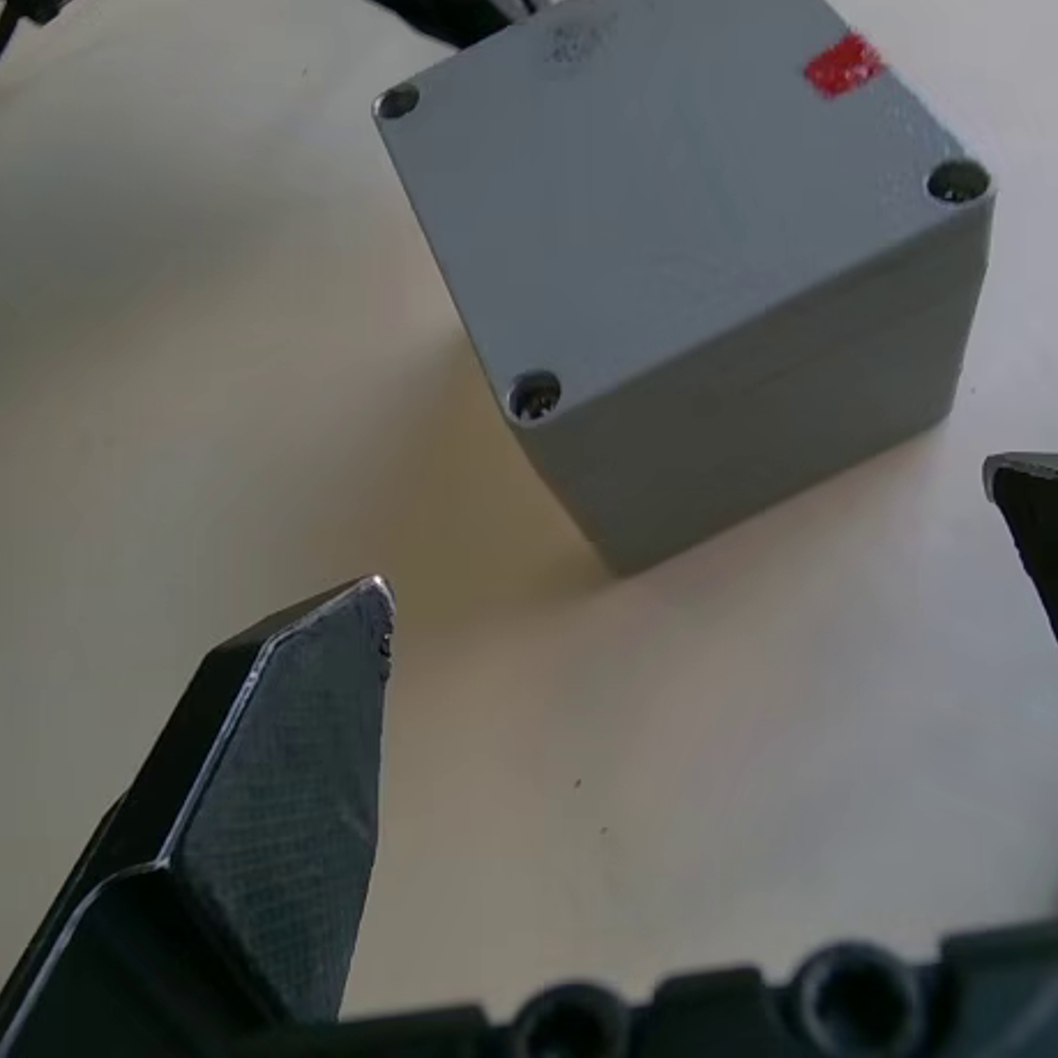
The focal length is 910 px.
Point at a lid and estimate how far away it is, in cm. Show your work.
Location: (664, 171)
Edge pixels: (442, 265), (877, 53)
Apparent size = √((877 − 442)² + (265 − 53)²) = 484 px
Actual size ≈ 7.3 cm
Depth = focal length × actual size ÷ apparent size = 910 × 7.3 ÷ 484 = 13.7 cm
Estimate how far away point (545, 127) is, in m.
0.145
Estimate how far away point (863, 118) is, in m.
0.131
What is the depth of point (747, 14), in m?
0.146
